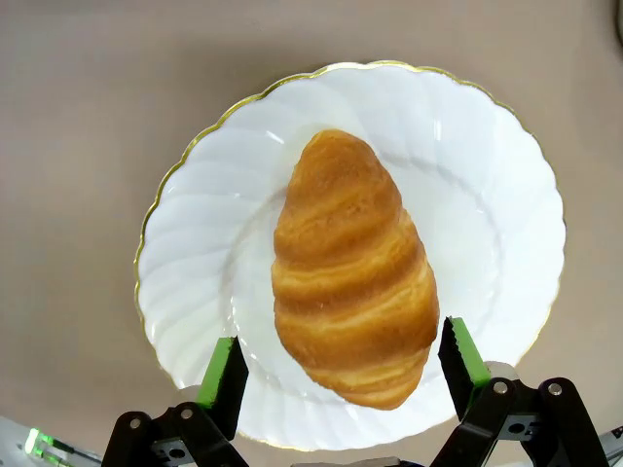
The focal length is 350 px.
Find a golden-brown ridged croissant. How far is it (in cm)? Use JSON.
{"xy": [350, 268], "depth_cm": 12.1}
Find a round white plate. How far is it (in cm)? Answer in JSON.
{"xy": [185, 242], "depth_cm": 14.2}
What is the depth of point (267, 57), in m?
0.126
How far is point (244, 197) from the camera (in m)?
0.139
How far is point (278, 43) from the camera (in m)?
0.124
